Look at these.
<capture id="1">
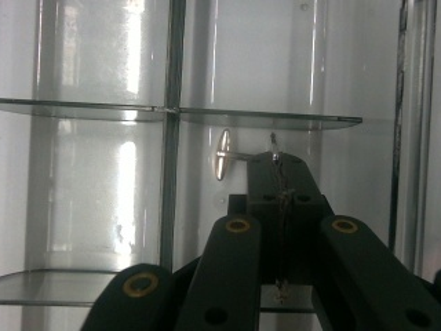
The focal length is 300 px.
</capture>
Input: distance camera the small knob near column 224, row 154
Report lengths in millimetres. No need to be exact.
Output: About 113 millimeters
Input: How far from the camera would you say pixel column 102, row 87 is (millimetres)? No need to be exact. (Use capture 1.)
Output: About 115 millimeters
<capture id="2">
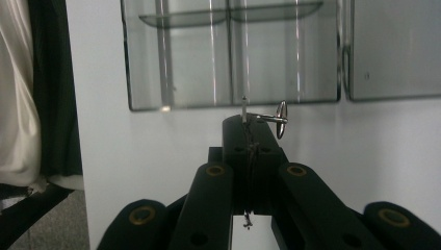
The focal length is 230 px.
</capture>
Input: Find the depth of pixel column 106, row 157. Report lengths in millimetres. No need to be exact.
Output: About 188 millimeters
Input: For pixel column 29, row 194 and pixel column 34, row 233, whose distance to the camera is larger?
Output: Pixel column 34, row 233
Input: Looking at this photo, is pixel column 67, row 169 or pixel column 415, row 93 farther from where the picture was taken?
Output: Pixel column 67, row 169
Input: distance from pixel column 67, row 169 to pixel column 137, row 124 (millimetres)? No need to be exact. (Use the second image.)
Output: About 185 millimeters
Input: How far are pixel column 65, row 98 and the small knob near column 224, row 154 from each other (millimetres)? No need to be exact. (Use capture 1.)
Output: About 62 millimeters
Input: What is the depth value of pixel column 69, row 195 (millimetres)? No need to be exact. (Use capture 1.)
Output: About 116 millimeters
